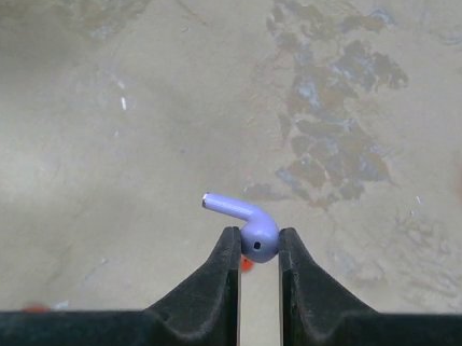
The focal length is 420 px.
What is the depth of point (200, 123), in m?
0.308
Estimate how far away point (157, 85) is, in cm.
30.6
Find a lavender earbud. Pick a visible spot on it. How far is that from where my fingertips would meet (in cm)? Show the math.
Where the fingertips would meet: at (261, 238), depth ≈ 15.0 cm
Lavender earbud: at (261, 231), depth ≈ 14.6 cm
Ahead = object depth − fingertip depth = 14.6 − 15.0 = -0.4 cm
Right of the fingertips ≈ 0.0 cm
Down from the fingertips ≈ -0.3 cm
Straight-line distance = √(ahead² + right² + down²) = √((-0.4)² + 0.0² + (-0.3)²) = 0.5 cm
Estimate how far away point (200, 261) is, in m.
0.290
